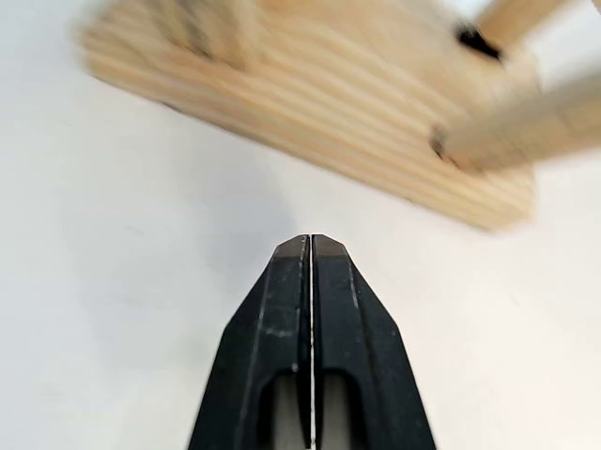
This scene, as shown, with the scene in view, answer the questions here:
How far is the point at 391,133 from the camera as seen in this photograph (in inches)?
5.57

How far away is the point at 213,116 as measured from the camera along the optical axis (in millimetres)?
132

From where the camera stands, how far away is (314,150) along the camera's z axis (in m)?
0.138

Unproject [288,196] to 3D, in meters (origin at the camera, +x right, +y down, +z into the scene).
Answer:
(-0.008, -0.019, 0.138)

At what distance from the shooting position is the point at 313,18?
0.145 metres

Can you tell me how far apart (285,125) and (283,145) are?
11 millimetres

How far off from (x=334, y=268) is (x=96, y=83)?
0.455 feet

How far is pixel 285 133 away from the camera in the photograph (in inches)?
5.22

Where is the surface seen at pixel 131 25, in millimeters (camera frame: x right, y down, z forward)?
(-74, -89, 120)

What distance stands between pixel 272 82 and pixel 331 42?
4.2 centimetres

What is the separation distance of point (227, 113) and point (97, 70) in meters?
0.059

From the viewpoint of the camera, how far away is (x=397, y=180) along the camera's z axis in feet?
0.473

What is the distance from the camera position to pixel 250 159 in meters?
0.137

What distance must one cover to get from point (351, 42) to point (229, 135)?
8.0cm

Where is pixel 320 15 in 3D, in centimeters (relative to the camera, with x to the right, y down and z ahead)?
(0.8, -11.3, 14.7)

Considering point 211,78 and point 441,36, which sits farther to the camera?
point 441,36

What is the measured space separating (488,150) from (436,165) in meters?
0.023

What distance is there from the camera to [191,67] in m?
0.122

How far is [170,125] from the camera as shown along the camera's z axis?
13.3 cm
